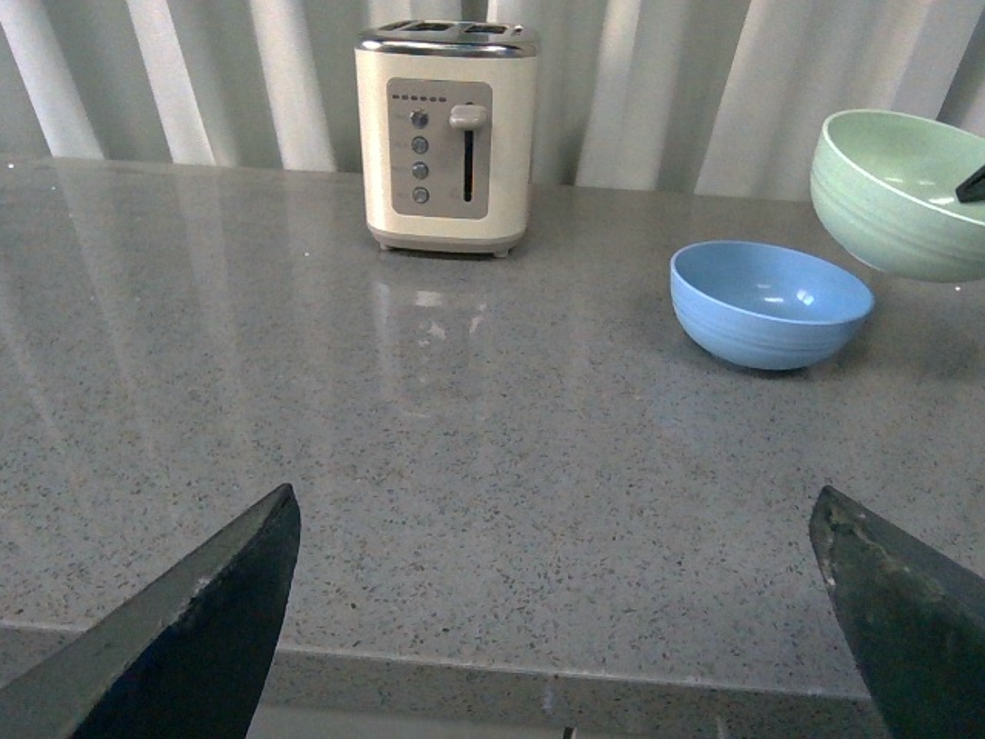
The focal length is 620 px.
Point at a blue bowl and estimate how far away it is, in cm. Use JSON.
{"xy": [788, 285], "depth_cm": 46.8}
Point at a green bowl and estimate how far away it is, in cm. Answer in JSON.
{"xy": [904, 222], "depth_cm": 34.2}
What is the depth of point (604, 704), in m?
0.23
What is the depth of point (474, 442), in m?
0.34
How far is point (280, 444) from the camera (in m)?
0.34
